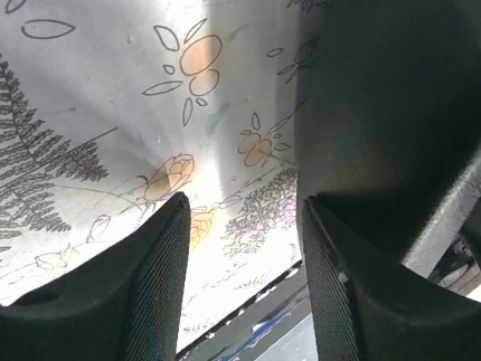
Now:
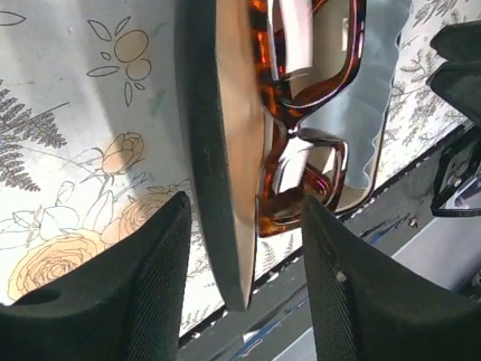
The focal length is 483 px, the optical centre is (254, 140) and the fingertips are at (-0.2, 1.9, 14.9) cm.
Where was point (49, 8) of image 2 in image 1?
[108, 12]
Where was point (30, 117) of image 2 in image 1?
[68, 151]
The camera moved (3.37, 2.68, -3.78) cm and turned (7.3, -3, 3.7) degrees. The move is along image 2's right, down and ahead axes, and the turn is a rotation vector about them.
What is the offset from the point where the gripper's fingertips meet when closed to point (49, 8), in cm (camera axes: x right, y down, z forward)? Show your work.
In image 1: (108, 12)
Lens distortion: small
With the camera's turn undone = (108, 12) rotated by (-7.3, 3, -3.7) degrees = (133, 86)
Shift in x = 133 - 49 = 84 px
Pixels from centre = 133 - 254 = -121 px
Depth = (focal length * move right - pixels from centre * move ahead) / shift = (483 * 3.37 - (-121) * (-3.78)) / 84 = (1627.71 - 457.38) / 84 = 1170.33 / 84 = 13.9 cm
Right of the camera = (x - centre x) * depth / focal length = (49 - 254) * 13.9 / 483 = -5.9 cm
Down from the camera = (y - centre y) * depth / focal length = (8 - 140) * 13.9 / 483 = -3.8 cm
Offset = (right, down, depth) - fingertips = (-5.9, -3.8, 13.9) - (-0.2, 1.9, 14.9) = (-5.7, -5.7, -1.0) cm
Between the fingers? no
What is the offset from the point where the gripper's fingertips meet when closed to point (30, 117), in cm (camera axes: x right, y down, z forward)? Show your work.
In image 1: (68, 151)
Lens distortion: small
With the camera's turn undone = (68, 151) rotated by (-7.3, 3, -3.7) degrees = (97, 223)
Shift in y = 223 - 117 = 106 px
Pixels from centre = 223 - 140 = 83 px
Depth = (focal length * move down - pixels from centre * move ahead) / shift = (483 * 2.68 - 83 * (-3.78)) / 106 = (1294.44 - (-313.74)) / 106 = 1608.18 / 106 = 15.2 cm
Right of the camera = (x - centre x) * depth / focal length = (30 - 254) * 15.2 / 483 = -7.0 cm
Down from the camera = (y - centre y) * depth / focal length = (117 - 140) * 15.2 / 483 = -0.7 cm
Offset = (right, down, depth) - fingertips = (-7.0, -0.7, 15.2) - (-0.2, 1.9, 14.9) = (-6.8, -2.6, 0.3) cm
Between the fingers? no
